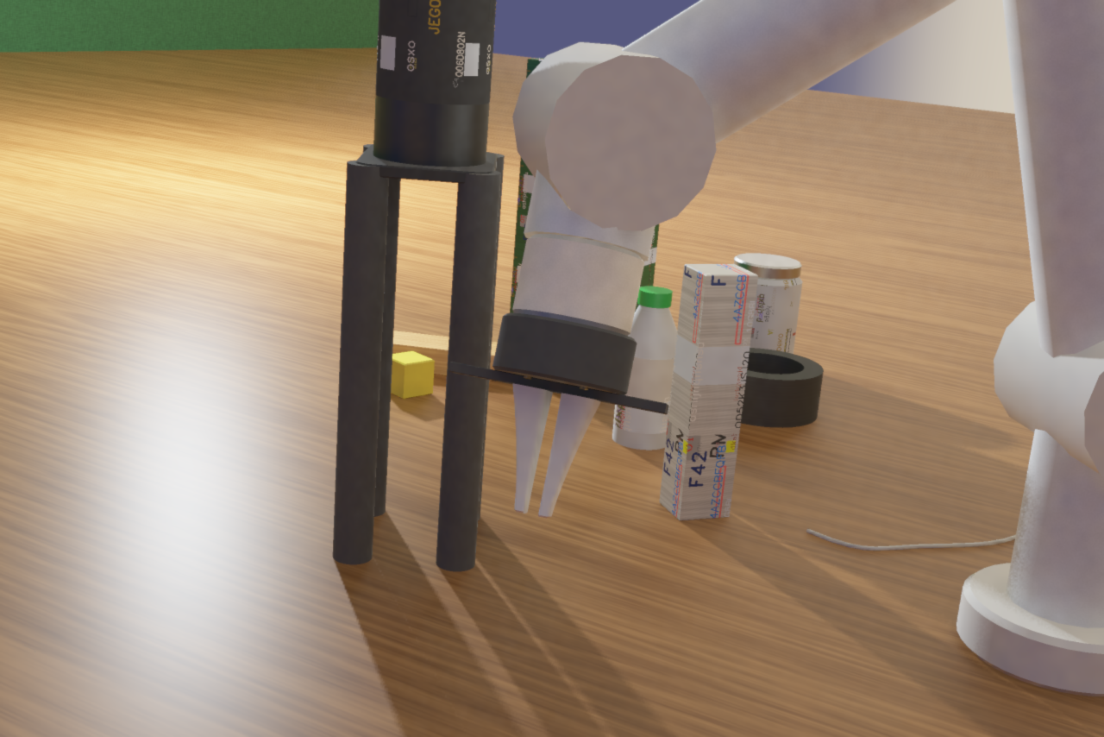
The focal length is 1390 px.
distance from camera to the box @ (707, 390) (cm):
106.1
distance from camera to the surface at (680, 77) (cm):
77.4
distance from camera to the block @ (411, 374) (cm):
133.0
distance from camera to the surface at (599, 247) (cm):
79.1
distance from camera to the surface at (492, 349) (cm):
142.5
distance from camera to the surface at (356, 542) (cm):
95.9
nearest pick (the surface at (836, 603), the surface at (801, 719)):
surface at (801, 719)
